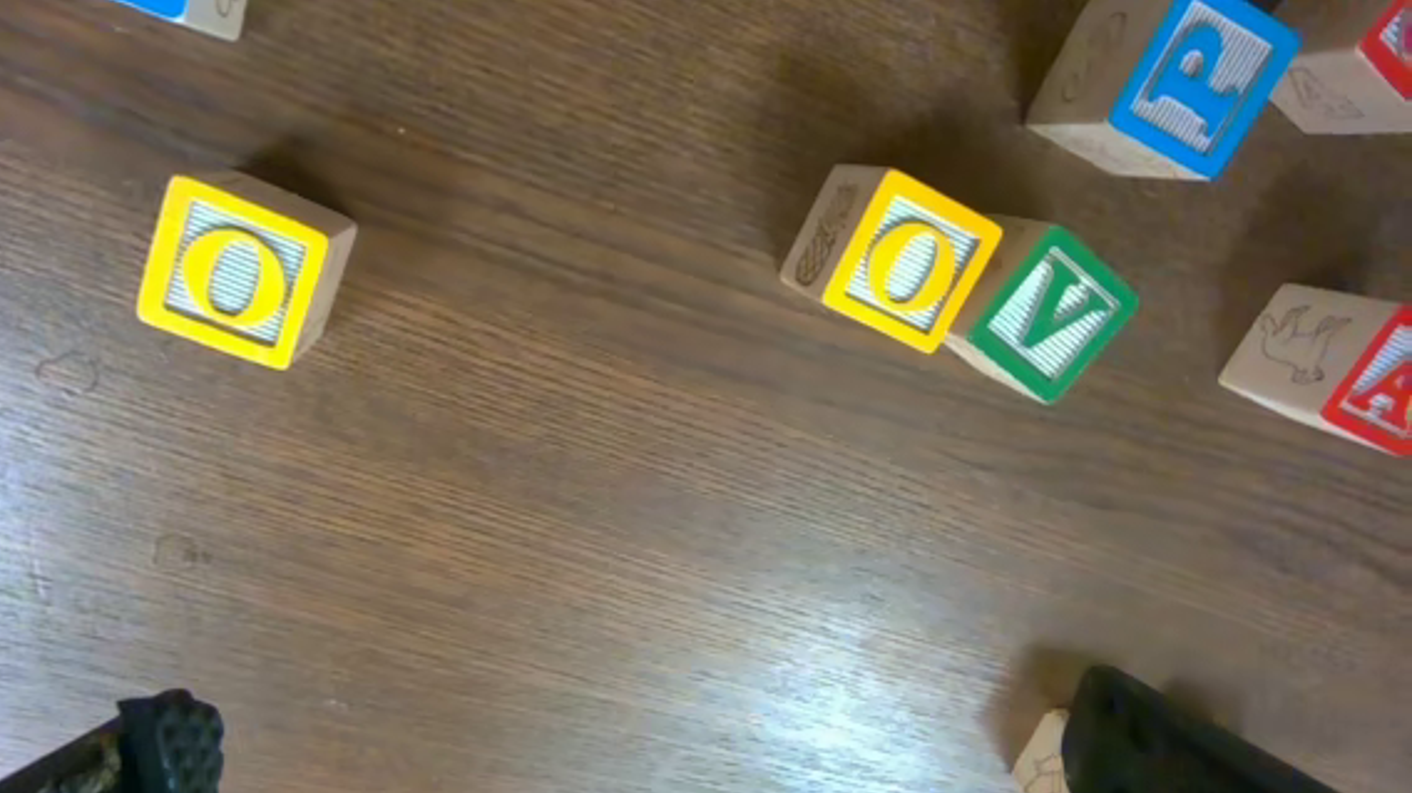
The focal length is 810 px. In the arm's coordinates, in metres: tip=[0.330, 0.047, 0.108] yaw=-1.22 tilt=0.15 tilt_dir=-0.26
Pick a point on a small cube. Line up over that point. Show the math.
Small cube: at (1040, 769)
Where the gripper would land: (573, 428)
Gap right in the image: about 0.145 m
Gap up in the image: about -0.115 m
Image right, in the arm's axes = (cos(yaw), sin(yaw)) = (cos(-1.22), sin(-1.22)) = (0.344, -0.939)
Image up, in the arm's axes = (-sin(yaw), cos(yaw)) = (0.939, 0.344)
Move = gap right * image right + gap up * image up = 0.145 * (0.344, -0.939) + (-0.115) * (0.939, 0.344) = (-0.058, -0.176) m
New position = tip + move = (0.330, 0.047) + (-0.058, -0.176) = (0.272, -0.129) m
Length of the move = sqrt((-0.058)^2 + (-0.176)^2) = 0.185 m
Already lined up (within 0.02 m)? 0.185 >= 0.02, so no
